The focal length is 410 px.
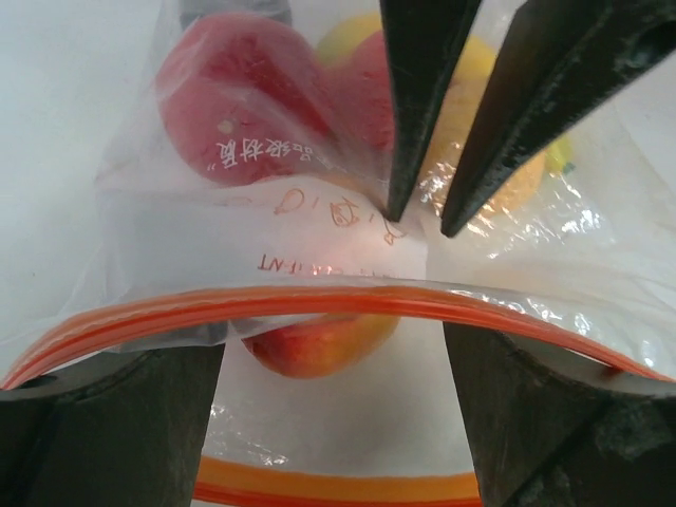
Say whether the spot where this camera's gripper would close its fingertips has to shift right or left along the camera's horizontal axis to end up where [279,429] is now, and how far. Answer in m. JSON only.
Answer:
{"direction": "left", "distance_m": 0.022}

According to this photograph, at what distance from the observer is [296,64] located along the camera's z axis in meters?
0.170

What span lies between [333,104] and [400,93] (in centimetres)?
8.6

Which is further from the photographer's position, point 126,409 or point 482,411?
point 482,411

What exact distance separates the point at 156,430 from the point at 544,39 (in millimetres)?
114

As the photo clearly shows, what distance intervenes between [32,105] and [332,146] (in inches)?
8.67

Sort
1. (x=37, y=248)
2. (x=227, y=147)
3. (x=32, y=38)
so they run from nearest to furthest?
(x=227, y=147) → (x=37, y=248) → (x=32, y=38)

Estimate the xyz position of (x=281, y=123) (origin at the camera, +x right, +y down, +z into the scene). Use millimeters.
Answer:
(-22, -48, 151)

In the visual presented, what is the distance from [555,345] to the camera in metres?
0.096

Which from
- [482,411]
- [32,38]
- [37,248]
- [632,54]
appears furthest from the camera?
[32,38]

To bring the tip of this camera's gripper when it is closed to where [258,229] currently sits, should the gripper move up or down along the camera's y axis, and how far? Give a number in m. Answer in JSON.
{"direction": "up", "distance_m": 0.025}

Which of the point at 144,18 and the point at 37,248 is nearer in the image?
the point at 37,248

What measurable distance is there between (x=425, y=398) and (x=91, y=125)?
0.243 metres

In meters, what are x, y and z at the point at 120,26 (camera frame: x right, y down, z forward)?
(-0.160, -0.165, 0.295)

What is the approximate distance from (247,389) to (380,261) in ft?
0.280

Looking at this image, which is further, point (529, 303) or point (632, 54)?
point (529, 303)

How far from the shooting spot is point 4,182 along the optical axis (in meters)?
0.225

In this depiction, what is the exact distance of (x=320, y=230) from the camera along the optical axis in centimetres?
12.0

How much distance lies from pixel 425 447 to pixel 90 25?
0.352 meters

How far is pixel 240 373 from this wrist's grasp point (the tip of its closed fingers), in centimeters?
5.4

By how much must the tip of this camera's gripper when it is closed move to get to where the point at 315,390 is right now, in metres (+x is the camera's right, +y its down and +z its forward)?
(-0.008, 0.036, 0.017)

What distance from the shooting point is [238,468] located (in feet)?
0.492

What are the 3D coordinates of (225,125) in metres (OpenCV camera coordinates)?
(-0.042, -0.047, 0.148)

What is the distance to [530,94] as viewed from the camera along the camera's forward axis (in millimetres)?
83

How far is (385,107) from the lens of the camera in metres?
0.180

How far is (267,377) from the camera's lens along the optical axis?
169 millimetres

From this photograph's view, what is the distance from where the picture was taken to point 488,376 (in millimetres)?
105
